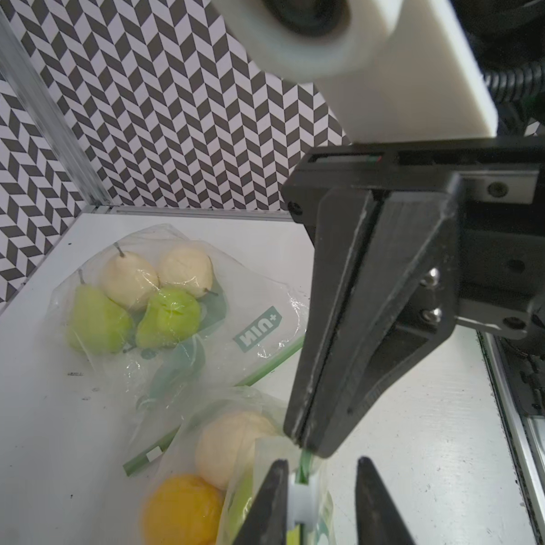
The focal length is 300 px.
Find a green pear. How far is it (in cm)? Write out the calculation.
Position in the image: (100, 322)
Endpoints: (70, 315), (131, 329)
Span in the image = √((131 − 70)² + (329 − 315)²) = 63 px
Real span ≈ 7.4 cm
Depth = focal length × real span ÷ span in the image = 300 × 7.4 ÷ 63 = 35.2 cm
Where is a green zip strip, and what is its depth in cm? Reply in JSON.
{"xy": [133, 466], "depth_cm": 33.2}
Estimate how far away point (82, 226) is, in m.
0.586
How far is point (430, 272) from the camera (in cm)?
9.7
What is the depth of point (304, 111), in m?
0.497
